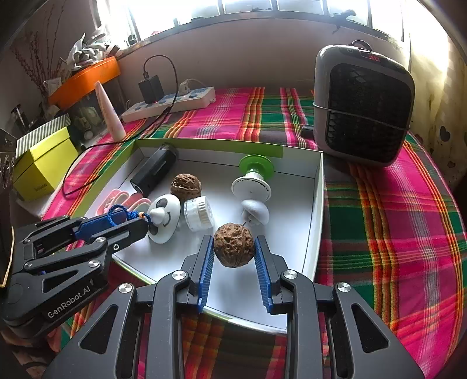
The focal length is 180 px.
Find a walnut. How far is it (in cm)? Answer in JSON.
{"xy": [234, 246], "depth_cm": 10.7}
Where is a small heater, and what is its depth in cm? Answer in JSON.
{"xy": [364, 91], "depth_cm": 11.2}
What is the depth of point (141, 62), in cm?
39.6
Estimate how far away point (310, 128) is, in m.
0.219
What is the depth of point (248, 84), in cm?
42.2
